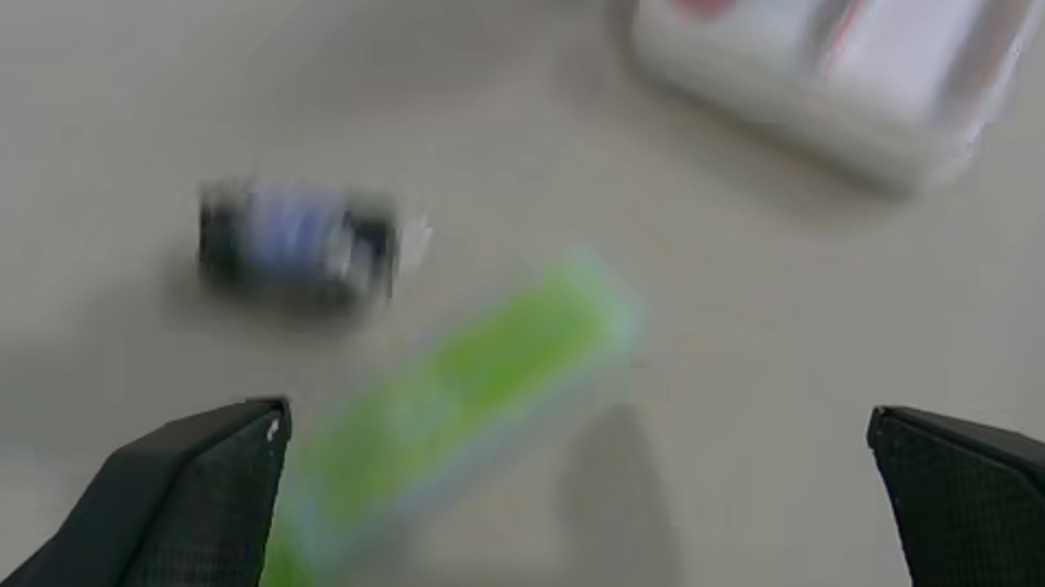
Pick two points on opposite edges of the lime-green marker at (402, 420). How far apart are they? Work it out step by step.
True span: about 2.3 cm
Edges: (373, 384), (450, 480)
Span in the image = sqrt((450 - 373)^2 + (480 - 384)^2) = 123 px
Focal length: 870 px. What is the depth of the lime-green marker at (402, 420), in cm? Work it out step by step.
Distance = focal length * true span / span in the image = 870 * 2.3 / 123 = 16.3 cm
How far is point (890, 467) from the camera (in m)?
0.100
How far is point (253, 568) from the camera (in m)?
0.090
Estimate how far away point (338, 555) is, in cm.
14.0
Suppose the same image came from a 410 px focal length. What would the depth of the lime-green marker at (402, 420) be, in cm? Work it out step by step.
Distance = focal length * true span / span in the image = 410 * 2.3 / 123 = 7.7 cm
